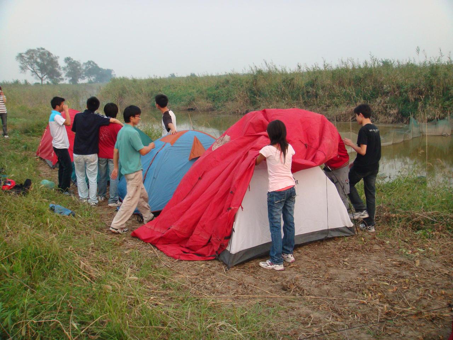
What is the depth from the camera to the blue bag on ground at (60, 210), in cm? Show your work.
Edge pixels: (49, 205), (74, 215)
True size across the view ≈ 36.8 cm
Size in the image = √((74 - 49)² + (215 - 205)²) = 27 px
Focal length ≈ 360 px
Distance from the camera = focal length · true size / size in the image = 360 · 36.8 / 27 = 490.7 cm
